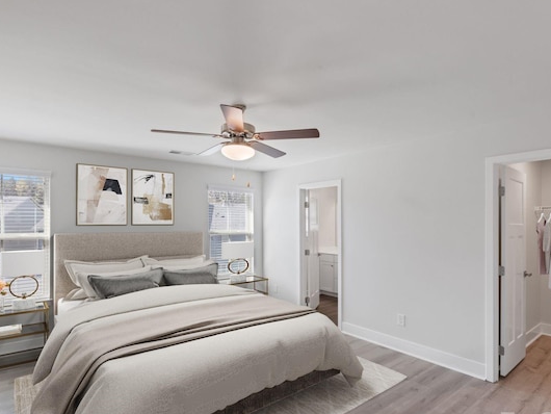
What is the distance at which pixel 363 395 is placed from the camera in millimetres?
2806

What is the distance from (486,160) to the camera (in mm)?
3195

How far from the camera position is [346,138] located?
3.76m

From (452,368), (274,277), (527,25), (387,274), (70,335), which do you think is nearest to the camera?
(527,25)

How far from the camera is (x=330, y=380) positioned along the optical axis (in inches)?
122

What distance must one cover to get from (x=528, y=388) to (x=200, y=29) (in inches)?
154

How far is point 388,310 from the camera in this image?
13.1 feet

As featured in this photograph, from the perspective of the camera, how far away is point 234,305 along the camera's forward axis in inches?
129

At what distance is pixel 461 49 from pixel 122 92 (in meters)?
2.24

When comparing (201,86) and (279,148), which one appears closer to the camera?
(201,86)

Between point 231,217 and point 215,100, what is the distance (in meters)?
3.19

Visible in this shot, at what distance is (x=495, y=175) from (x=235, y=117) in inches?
99.1

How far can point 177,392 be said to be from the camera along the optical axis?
198cm

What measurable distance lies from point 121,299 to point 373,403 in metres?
2.51

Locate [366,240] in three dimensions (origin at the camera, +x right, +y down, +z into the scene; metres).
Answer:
(1.19, 0.45, 4.26)

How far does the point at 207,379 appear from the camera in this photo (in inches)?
83.5

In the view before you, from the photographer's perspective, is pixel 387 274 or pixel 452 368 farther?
pixel 387 274

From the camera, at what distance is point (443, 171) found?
3528 mm

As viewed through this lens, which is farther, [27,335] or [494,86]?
[27,335]

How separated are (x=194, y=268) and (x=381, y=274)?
7.75 ft

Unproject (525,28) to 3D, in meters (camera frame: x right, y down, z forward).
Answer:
(1.24, -0.88, 1.68)

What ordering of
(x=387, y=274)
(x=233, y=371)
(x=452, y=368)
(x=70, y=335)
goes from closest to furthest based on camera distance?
(x=233, y=371), (x=70, y=335), (x=452, y=368), (x=387, y=274)

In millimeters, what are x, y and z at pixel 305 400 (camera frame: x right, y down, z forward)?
(255, 1668, 2739)
